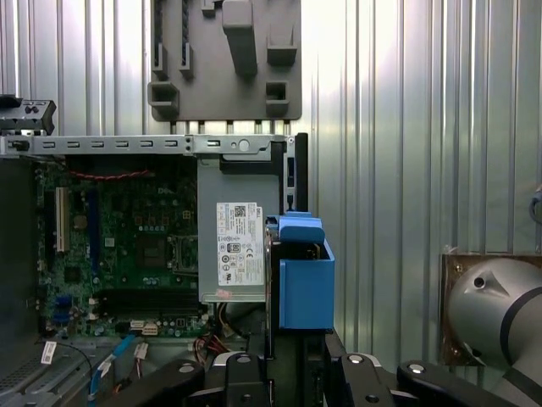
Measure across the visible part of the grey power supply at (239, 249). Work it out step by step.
Actual size: about 11.7 cm
Endpoints: (239, 175), (239, 300)
Apparent size = 300 - 175 = 125 px
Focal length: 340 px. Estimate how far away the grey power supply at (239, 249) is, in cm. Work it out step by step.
Depth = focal length * actual size / apparent size = 340 * 11.7 / 125 = 31.8 cm
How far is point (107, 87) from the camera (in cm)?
46.4
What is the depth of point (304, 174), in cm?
30.0
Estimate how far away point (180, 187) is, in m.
0.447
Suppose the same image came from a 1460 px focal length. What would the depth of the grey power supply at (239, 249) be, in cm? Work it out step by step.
Depth = focal length * actual size / apparent size = 1460 * 11.7 / 125 = 136.7 cm
